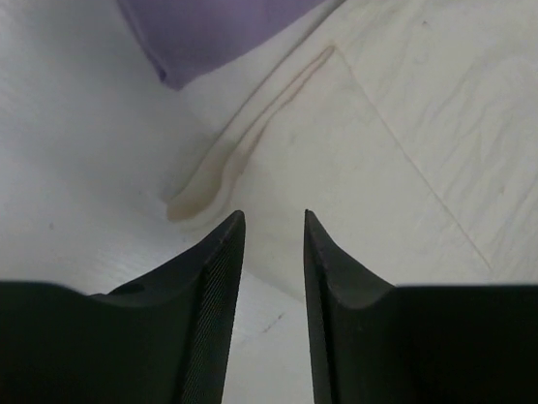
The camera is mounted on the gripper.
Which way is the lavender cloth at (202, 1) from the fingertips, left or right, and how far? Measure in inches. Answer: To be in line with the lavender cloth at (202, 1), the fingertips should slide 1.3 in to the left.
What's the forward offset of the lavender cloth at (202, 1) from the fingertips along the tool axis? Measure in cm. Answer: Measured along the approach axis, the fingertips are short of the lavender cloth at (202, 1) by 8.7 cm.
